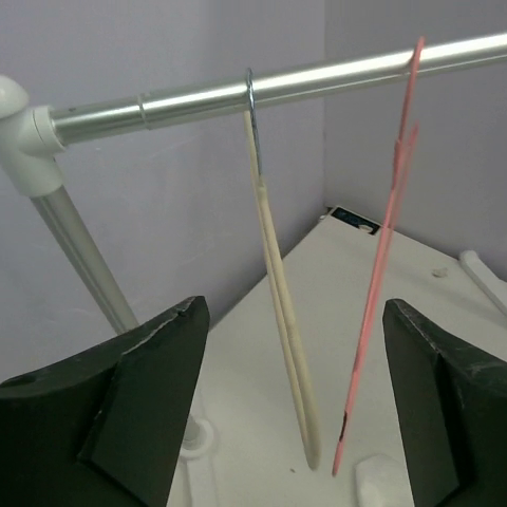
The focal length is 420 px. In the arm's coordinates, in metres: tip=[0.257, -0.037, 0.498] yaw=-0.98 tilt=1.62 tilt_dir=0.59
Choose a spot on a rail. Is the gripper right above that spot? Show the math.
Rail: pixel (402, 63)
Where the gripper would land: below the picture
Error right in the picture ~ 0.061 m
Error up in the picture ~ 0.166 m
Picture right, in the arm's axes = (cos(yaw), sin(yaw)) = (cos(-0.98), sin(-0.98)) = (0.557, -0.830)
Picture up, in the arm's axes = (-sin(yaw), cos(yaw)) = (0.830, 0.557)
Move = error right * picture right + error up * picture up = 0.061 * (0.557, -0.830) + 0.166 * (0.830, 0.557) = (0.172, 0.042) m
Target = tip + move = (0.257, -0.037) + (0.172, 0.042) = (0.429, 0.005) m
Distance to move = sqrt(0.172**2 + 0.042**2) = 0.177 m
Lined up (within 0.02 m)? 0.177 >= 0.02, so no
